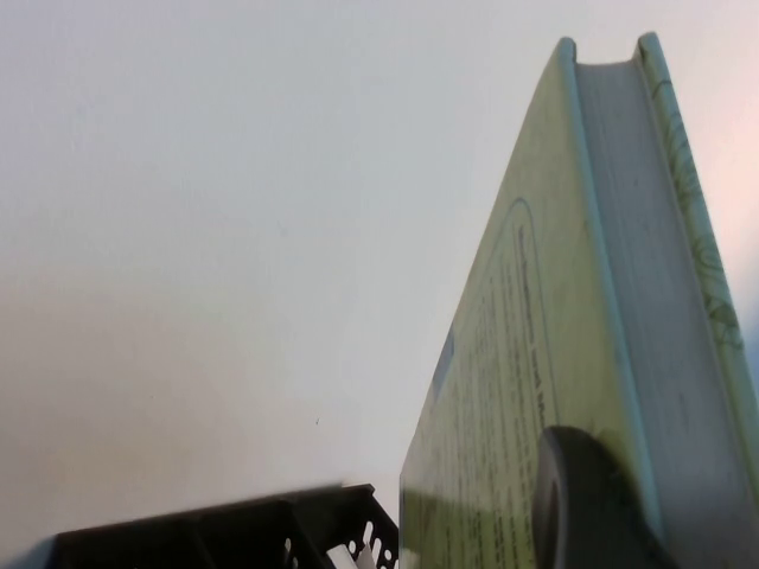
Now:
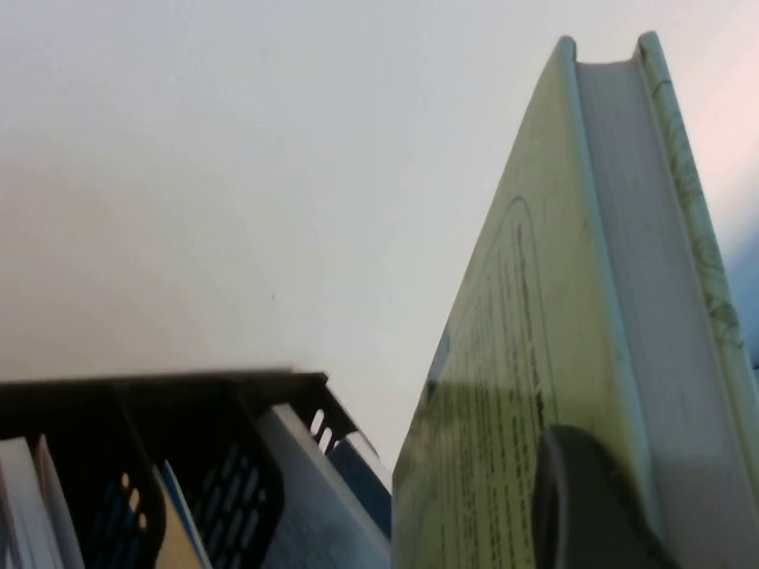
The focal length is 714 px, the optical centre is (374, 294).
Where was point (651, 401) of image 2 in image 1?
moved
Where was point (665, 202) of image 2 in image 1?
moved
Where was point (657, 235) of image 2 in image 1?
moved
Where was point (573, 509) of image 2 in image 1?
on the gripper
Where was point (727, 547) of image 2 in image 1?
on the gripper
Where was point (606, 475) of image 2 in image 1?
on the gripper
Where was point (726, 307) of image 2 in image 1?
on the gripper
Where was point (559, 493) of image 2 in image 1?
on the gripper
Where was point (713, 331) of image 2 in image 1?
on the gripper
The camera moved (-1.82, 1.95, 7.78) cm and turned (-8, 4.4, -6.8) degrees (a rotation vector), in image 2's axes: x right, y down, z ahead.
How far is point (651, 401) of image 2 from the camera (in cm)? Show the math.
In image 1: it moved, so can't triangulate
Estimated depth: about 10.2 cm
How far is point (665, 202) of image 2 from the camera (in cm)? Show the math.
In image 1: it moved, so can't triangulate
Estimated depth: about 12.2 cm
